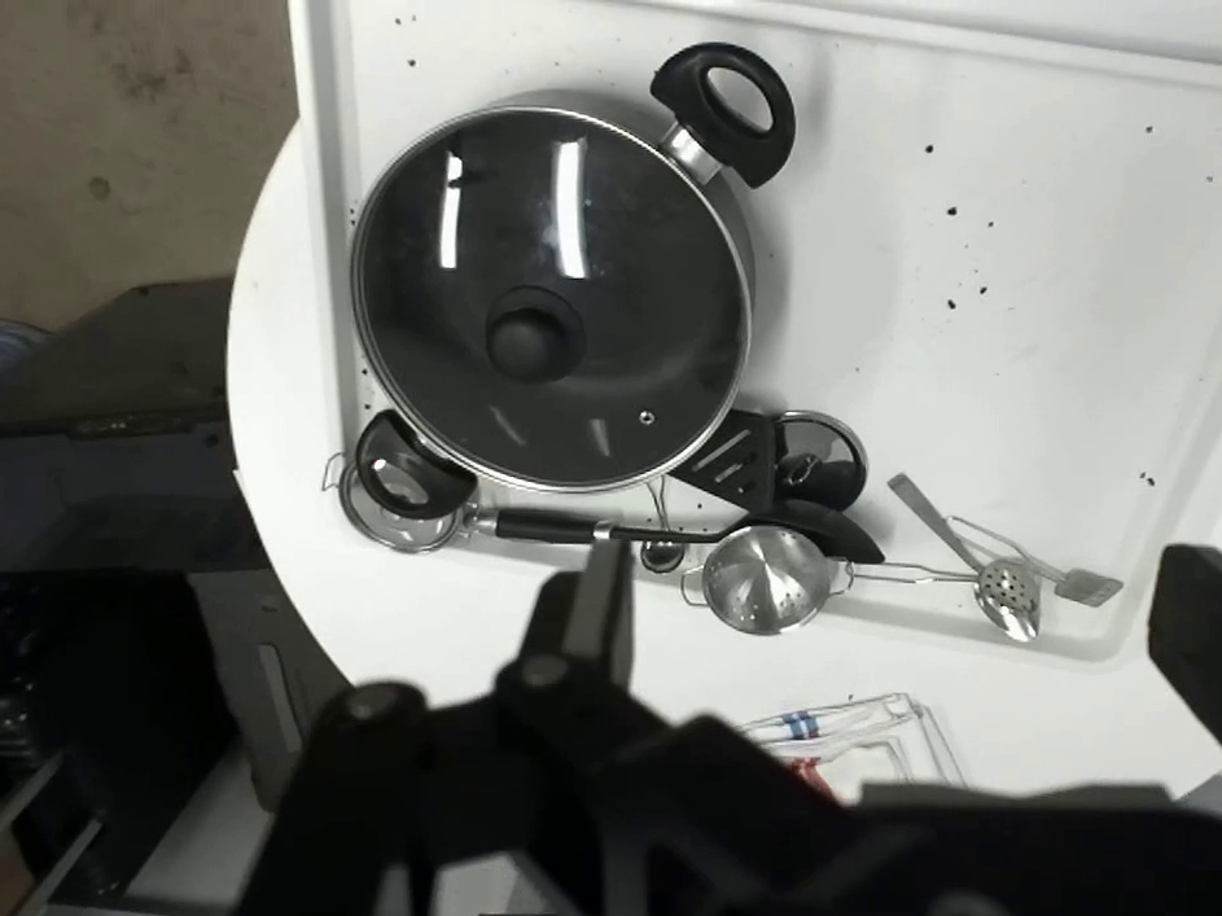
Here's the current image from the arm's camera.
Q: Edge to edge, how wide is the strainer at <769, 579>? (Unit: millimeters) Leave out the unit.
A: 87
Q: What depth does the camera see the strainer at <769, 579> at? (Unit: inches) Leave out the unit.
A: 27.4
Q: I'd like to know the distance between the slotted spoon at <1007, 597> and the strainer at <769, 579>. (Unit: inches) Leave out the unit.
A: 7.0
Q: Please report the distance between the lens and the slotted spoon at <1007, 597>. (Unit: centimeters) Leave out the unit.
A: 70.7
